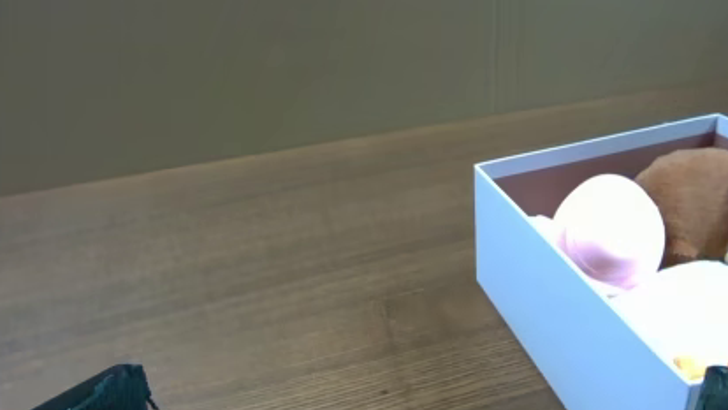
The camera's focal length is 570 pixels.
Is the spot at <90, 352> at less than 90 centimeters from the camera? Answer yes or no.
yes
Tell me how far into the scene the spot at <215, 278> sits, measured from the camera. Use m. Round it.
approx. 0.44 meters
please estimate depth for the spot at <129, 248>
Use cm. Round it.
approx. 49 centimeters
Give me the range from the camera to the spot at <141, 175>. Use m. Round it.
approx. 0.62 meters
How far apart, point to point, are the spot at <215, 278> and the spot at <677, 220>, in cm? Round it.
approx. 32 centimeters
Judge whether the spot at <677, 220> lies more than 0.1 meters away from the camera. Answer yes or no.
yes
